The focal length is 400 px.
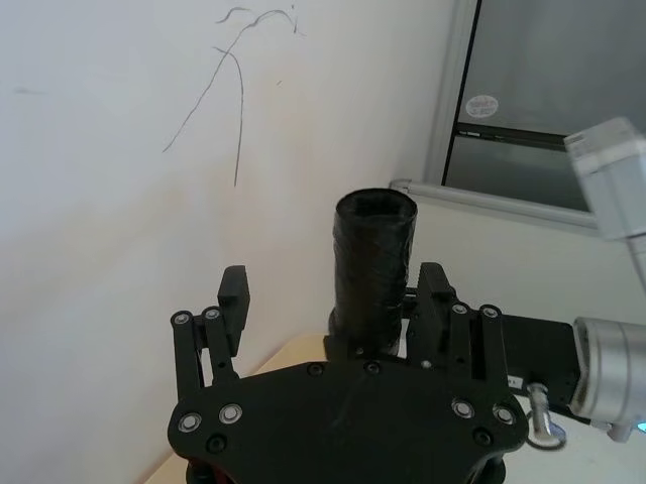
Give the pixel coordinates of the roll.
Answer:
[375,262]

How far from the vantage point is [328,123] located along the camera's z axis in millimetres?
456

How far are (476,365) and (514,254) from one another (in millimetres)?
650

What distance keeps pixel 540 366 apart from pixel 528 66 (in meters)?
0.909

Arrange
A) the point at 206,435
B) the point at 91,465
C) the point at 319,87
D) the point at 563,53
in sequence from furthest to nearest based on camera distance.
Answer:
1. the point at 563,53
2. the point at 319,87
3. the point at 91,465
4. the point at 206,435

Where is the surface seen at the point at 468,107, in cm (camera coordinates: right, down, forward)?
(36.2, -33.6, 97.4)

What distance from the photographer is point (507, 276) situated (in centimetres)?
73.9

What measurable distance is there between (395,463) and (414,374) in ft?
0.098

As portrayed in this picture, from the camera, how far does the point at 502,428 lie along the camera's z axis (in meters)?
0.107

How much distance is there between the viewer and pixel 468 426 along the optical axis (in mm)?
108

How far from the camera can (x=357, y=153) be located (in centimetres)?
56.3

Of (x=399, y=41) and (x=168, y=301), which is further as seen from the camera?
(x=399, y=41)

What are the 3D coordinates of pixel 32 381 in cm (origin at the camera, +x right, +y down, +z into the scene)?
(-16.6, 7.9, 22.5)

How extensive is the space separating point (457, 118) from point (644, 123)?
1.311 ft

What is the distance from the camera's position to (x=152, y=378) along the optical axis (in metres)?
0.317

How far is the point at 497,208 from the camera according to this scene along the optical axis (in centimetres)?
70.0

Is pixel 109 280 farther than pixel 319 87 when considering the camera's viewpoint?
No

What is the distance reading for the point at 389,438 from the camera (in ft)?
0.358
